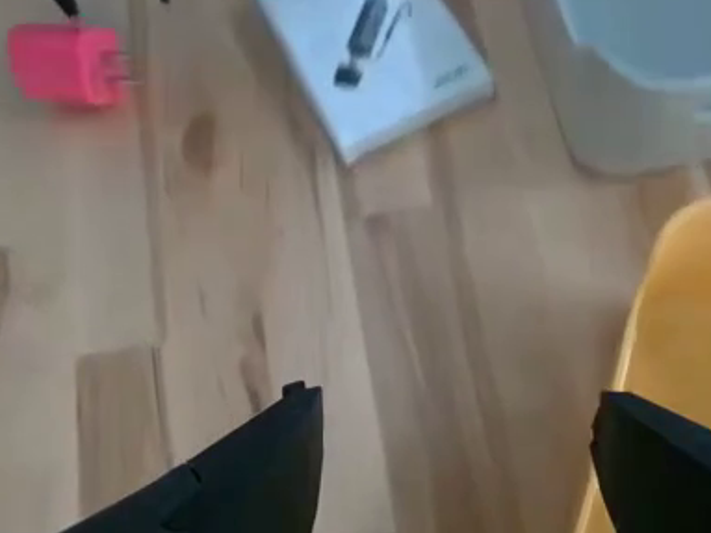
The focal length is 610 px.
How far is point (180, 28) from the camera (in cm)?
31.9
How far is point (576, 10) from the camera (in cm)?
31.1
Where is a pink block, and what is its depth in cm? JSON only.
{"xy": [65, 62], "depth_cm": 28.3}
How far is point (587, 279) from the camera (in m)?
0.27
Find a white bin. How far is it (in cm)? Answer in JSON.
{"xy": [704, 58], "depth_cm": 29.9}
